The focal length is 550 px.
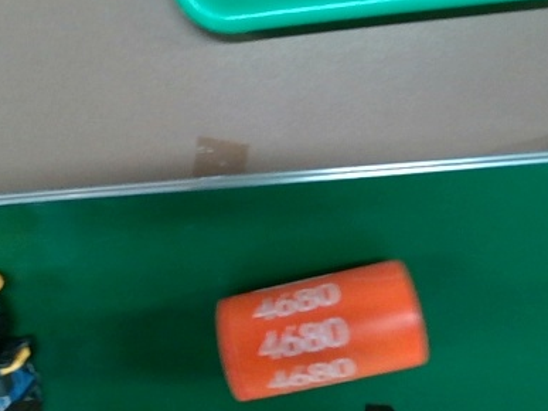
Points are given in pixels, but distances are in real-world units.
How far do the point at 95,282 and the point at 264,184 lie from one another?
0.300 feet

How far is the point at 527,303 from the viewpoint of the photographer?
0.841ft

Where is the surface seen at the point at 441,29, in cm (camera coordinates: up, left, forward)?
(9.4, -8.9, 29.8)

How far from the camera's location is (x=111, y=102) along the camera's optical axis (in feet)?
1.000

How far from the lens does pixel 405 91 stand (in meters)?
0.305

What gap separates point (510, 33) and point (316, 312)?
190 mm

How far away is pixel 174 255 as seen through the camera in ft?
0.819

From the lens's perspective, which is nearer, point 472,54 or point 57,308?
point 57,308

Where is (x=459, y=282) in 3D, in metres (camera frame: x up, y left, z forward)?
(-0.035, -0.084, 0.254)

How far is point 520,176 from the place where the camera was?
243mm

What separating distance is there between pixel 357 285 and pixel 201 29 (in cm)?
16.4

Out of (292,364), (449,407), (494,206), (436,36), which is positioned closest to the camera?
(292,364)

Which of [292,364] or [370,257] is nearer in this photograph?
[292,364]

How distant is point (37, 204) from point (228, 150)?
0.362 ft

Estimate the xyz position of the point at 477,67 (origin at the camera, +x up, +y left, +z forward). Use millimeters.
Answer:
(74, -110, 303)

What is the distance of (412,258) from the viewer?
0.251m

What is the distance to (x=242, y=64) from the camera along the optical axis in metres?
0.301

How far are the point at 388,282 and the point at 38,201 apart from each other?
0.158 metres

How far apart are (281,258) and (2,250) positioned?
13.0 centimetres

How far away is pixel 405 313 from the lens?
21.6 cm

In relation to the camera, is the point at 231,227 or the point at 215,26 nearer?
the point at 231,227

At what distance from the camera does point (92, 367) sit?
261 millimetres

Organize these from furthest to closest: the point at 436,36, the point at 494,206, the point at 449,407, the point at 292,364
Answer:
the point at 436,36, the point at 449,407, the point at 494,206, the point at 292,364
